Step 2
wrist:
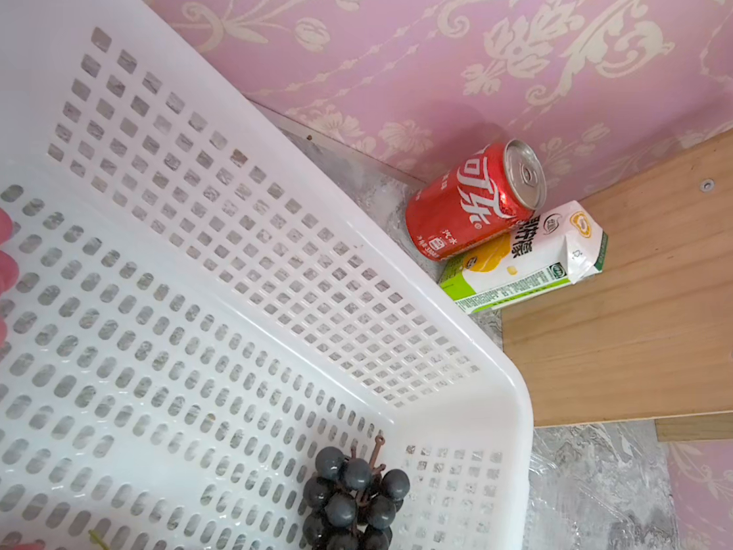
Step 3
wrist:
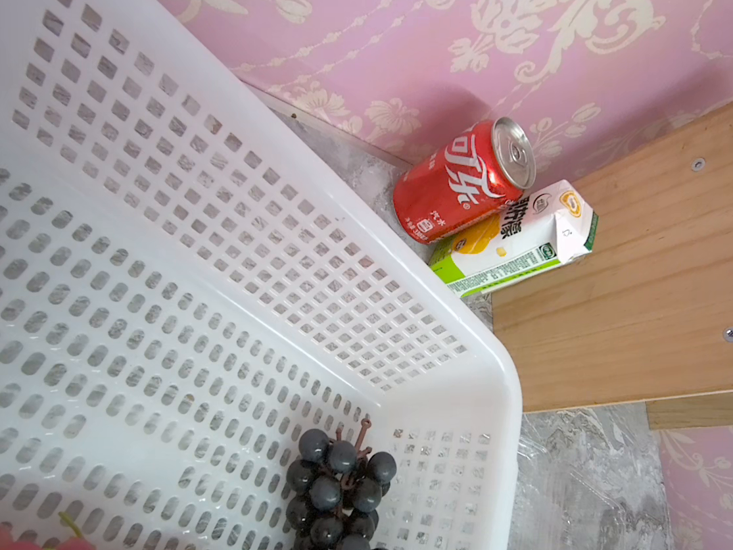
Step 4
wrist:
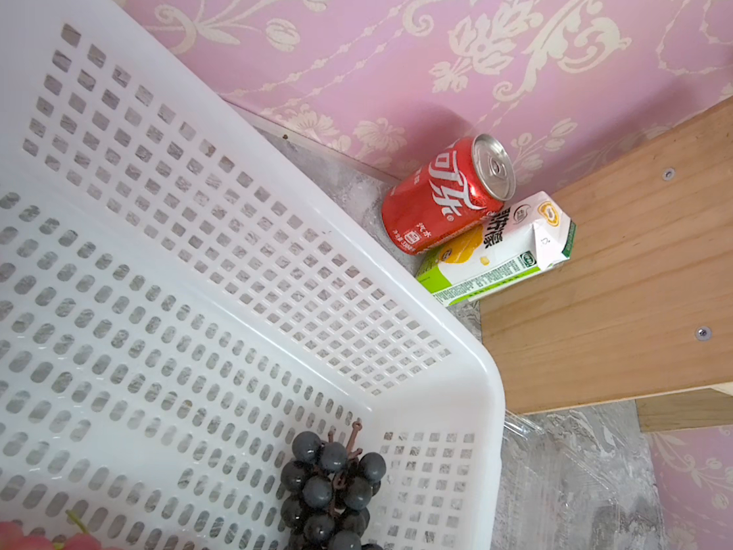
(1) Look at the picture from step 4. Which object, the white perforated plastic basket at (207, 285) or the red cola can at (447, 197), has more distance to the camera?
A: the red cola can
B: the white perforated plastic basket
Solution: A
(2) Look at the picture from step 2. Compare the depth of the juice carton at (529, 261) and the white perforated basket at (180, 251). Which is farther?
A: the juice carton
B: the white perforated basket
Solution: A
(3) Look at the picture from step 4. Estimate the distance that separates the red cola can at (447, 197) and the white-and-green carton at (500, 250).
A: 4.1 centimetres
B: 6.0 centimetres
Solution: B
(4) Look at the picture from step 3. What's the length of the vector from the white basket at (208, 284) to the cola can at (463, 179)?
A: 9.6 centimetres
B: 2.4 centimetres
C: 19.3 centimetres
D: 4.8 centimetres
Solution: C
